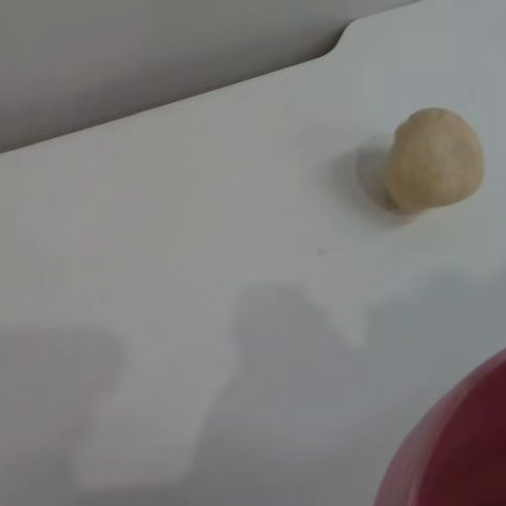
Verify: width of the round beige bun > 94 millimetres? no
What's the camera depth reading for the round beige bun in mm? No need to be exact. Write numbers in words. three hundred seventy-one millimetres
